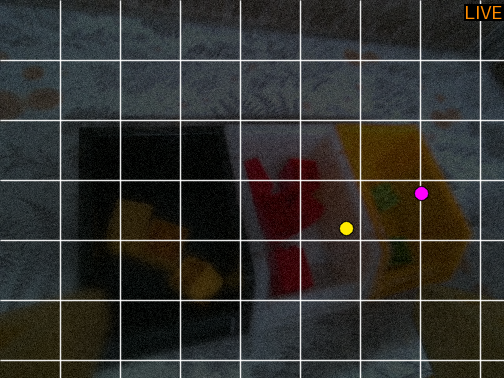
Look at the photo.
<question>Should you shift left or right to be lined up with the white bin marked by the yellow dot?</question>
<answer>right</answer>
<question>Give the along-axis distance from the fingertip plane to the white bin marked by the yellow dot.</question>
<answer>approx. 186mm</answer>
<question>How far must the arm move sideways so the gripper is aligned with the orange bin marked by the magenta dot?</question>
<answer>right 194mm</answer>
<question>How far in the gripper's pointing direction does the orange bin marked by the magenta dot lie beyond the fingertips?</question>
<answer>approx. 252mm</answer>
